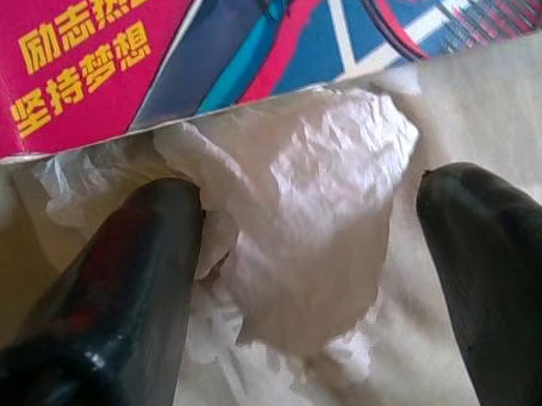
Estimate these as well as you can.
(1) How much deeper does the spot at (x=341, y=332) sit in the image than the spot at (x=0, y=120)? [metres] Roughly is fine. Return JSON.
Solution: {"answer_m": 0.02}
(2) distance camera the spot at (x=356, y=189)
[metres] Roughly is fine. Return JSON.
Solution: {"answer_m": 0.10}
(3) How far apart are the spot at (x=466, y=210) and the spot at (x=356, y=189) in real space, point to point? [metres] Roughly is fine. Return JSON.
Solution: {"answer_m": 0.02}
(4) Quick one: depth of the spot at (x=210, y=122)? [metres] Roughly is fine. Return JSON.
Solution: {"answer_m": 0.10}
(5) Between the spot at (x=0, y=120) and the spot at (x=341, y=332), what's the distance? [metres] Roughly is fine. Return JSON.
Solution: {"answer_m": 0.07}
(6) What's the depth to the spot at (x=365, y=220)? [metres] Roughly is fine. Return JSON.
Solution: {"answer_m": 0.10}
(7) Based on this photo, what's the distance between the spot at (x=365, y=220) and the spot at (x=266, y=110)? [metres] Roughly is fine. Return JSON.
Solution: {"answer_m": 0.03}
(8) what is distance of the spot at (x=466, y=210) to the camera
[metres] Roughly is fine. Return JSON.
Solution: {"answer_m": 0.08}
